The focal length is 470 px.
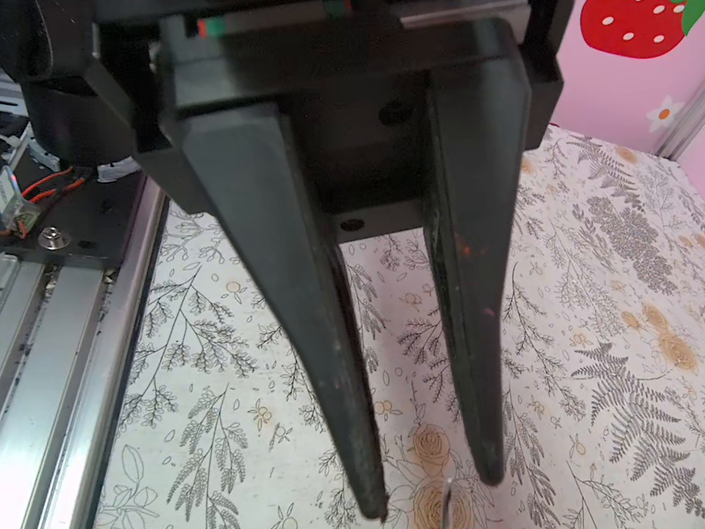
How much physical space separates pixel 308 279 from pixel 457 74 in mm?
48

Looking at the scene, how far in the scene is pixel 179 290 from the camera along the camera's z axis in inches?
13.68

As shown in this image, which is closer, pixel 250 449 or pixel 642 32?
pixel 250 449

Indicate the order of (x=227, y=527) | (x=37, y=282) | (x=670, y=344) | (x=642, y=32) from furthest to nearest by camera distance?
(x=642, y=32) > (x=670, y=344) > (x=37, y=282) > (x=227, y=527)

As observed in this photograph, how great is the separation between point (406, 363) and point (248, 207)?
266 millimetres

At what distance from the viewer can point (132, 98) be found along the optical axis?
4.52 inches

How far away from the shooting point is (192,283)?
353mm

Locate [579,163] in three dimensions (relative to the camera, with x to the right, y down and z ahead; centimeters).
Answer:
(31.4, -13.2, 62.0)

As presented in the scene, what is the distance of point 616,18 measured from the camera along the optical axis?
0.63 meters

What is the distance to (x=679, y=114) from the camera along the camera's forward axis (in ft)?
2.38

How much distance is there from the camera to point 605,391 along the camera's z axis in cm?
36.6

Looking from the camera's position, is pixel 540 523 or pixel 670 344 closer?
pixel 540 523

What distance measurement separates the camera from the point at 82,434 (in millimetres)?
275

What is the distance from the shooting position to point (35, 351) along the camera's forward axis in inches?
11.85

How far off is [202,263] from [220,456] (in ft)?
0.45

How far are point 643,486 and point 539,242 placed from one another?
0.25 metres

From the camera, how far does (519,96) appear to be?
9.3 centimetres

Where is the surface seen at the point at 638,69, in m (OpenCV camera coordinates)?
(0.438, -0.281, 0.679)

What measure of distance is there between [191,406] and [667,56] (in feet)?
2.54

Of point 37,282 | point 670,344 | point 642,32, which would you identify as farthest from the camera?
point 642,32

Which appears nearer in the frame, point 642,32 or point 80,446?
point 80,446

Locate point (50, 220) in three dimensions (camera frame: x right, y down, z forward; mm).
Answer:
(-185, -23, 350)

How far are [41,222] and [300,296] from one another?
0.31 meters
